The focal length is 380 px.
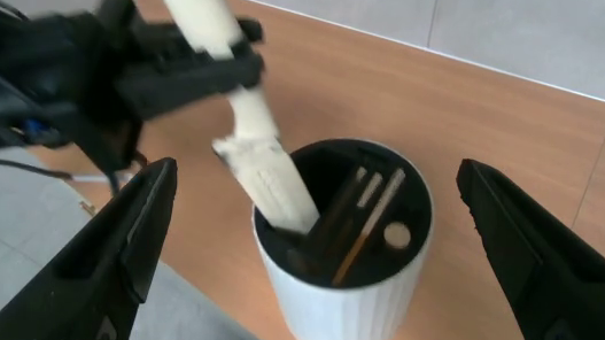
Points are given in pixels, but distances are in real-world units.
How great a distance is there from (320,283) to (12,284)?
1.154m

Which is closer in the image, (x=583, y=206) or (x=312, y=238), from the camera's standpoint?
(x=312, y=238)

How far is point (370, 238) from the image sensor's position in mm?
299

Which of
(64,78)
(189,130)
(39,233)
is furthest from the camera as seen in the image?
(39,233)

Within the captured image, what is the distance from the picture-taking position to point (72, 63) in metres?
0.210

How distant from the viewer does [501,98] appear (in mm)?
647

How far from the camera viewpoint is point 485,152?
58.6cm

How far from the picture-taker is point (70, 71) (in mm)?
209

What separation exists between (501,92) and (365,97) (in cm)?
22.9

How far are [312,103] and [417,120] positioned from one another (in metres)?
0.188

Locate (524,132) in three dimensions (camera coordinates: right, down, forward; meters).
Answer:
(0.348, -0.059, 0.602)

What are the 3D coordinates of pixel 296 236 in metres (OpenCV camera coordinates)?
(-0.005, 0.055, 0.313)

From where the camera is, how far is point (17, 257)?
102.1 cm

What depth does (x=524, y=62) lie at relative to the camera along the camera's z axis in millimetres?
636

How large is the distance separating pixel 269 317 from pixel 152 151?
36.6cm

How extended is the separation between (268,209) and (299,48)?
0.580m

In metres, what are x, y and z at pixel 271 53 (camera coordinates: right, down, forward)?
(-0.068, -0.248, 0.805)

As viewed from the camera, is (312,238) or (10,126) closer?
(10,126)

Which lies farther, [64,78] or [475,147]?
[475,147]

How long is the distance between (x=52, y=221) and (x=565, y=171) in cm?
122.5

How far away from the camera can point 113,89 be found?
0.233 m

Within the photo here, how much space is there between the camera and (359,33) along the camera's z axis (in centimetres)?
81.7

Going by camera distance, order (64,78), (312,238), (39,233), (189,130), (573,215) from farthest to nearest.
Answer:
(39,233), (189,130), (573,215), (312,238), (64,78)
